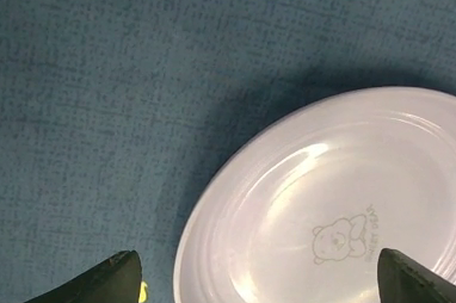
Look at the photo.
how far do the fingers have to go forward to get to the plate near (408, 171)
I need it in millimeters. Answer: ~95 mm
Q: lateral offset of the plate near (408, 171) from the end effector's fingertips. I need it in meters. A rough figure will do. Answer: 0.08 m to the right
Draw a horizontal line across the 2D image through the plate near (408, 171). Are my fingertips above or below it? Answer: below
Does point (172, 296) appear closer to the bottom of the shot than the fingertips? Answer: yes
